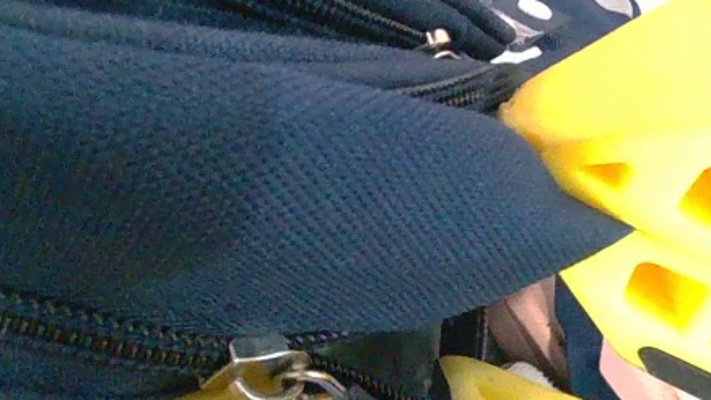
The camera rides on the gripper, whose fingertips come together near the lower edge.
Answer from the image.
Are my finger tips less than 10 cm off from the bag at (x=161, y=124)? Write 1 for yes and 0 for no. 1
